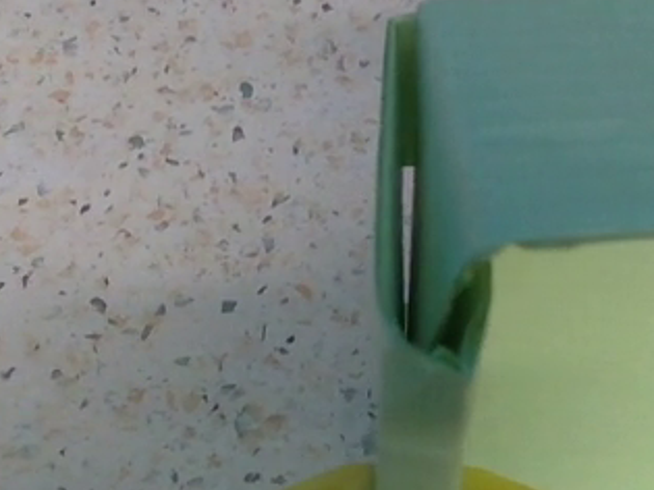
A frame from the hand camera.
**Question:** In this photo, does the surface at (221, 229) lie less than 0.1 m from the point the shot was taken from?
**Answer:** nope

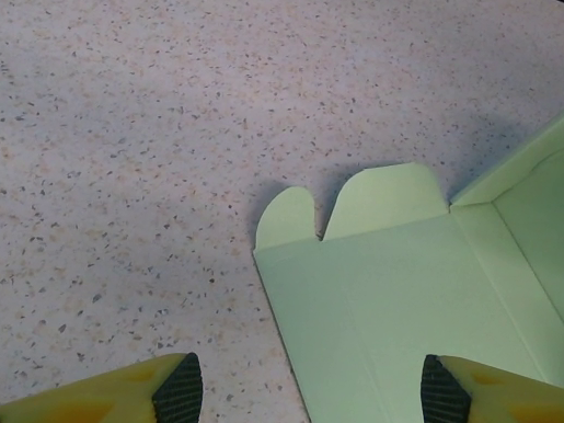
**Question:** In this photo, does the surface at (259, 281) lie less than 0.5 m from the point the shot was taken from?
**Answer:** yep

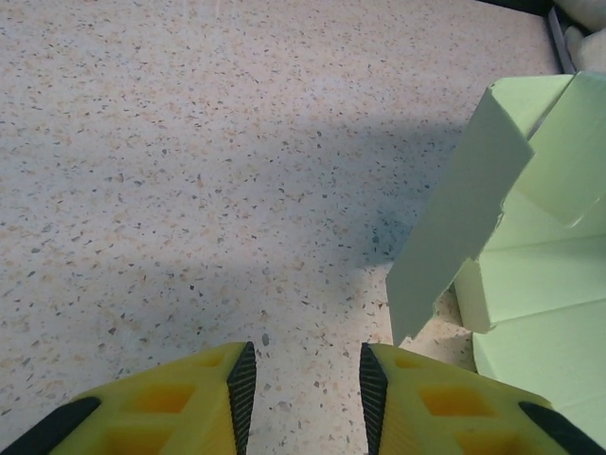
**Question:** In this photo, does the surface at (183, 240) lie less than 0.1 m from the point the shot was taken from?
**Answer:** nope

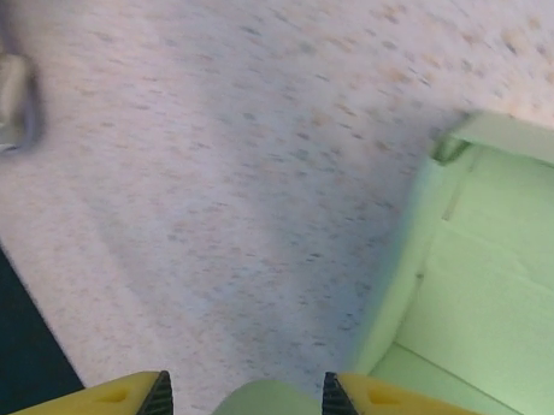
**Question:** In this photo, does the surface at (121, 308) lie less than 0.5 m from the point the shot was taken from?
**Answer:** yep

